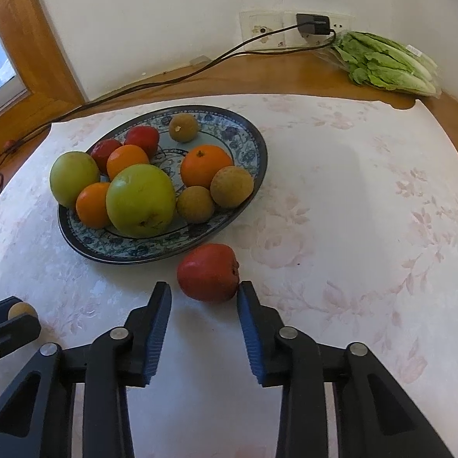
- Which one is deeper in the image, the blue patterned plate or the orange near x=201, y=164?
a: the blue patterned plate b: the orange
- a
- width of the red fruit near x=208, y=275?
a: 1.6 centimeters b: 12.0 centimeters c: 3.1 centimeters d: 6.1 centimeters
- c
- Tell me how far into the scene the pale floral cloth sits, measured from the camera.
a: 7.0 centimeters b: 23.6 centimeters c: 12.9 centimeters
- c
